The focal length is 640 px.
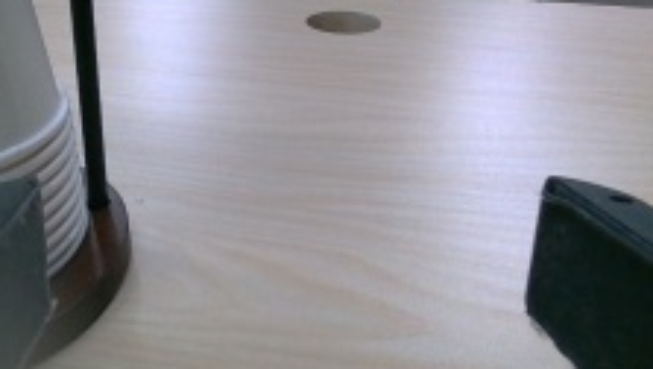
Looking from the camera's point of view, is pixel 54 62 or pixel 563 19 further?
pixel 563 19

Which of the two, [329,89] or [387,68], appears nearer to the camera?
[329,89]

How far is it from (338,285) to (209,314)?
1.64 inches

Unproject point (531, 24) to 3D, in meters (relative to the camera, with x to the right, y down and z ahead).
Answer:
(0.130, -0.103, 0.432)

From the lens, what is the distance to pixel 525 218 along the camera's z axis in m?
0.241

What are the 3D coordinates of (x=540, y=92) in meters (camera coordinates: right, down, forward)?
(0.106, -0.047, 0.339)

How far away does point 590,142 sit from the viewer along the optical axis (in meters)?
0.295

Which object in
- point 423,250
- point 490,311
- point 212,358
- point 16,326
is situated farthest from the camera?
point 423,250

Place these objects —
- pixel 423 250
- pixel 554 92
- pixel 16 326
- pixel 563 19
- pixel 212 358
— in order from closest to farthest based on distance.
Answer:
pixel 16 326 < pixel 212 358 < pixel 423 250 < pixel 554 92 < pixel 563 19

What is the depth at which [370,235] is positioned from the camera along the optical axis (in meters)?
0.225

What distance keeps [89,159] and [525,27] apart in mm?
321

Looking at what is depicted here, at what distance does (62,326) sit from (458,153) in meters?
0.178

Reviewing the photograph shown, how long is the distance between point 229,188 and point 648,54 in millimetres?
277

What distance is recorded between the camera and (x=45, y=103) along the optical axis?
0.160 m

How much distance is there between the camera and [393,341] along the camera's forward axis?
18.3cm

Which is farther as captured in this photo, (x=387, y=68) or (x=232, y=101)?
(x=387, y=68)

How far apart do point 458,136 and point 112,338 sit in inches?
7.03

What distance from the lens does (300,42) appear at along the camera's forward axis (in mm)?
386

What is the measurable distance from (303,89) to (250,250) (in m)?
0.135

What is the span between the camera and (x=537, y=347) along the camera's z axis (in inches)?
7.33

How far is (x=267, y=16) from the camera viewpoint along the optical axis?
429mm

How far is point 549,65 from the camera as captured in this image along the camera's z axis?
0.371 m

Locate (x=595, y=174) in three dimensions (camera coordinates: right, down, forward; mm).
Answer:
(105, -4, 271)
